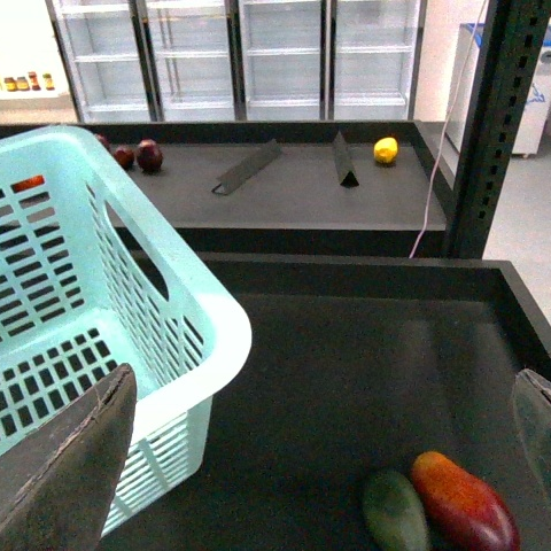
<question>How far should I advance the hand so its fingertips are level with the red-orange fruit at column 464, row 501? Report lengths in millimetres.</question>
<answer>~196 mm</answer>
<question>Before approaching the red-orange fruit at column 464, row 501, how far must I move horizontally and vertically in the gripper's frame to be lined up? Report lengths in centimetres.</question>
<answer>16 cm to the right, 33 cm down</answer>
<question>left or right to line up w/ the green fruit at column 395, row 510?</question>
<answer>right</answer>
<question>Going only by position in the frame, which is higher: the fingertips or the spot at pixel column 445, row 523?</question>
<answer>the fingertips</answer>
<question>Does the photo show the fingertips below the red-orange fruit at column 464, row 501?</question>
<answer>no</answer>
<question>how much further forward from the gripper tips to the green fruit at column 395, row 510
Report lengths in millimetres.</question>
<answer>~190 mm</answer>
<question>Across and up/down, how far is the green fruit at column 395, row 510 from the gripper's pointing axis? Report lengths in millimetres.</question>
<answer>96 mm to the right, 337 mm down</answer>
